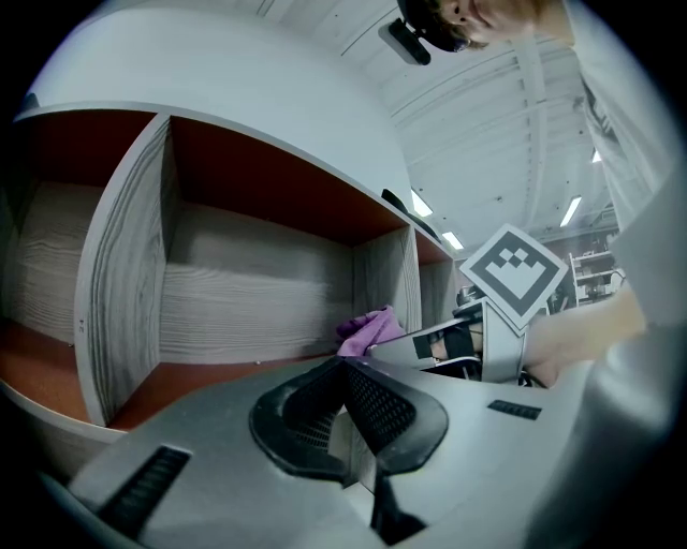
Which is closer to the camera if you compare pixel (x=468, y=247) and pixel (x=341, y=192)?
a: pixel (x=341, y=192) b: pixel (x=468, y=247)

a

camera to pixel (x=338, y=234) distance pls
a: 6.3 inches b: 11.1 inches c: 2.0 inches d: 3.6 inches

b

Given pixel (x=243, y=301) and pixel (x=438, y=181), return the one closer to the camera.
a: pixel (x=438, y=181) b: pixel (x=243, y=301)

b

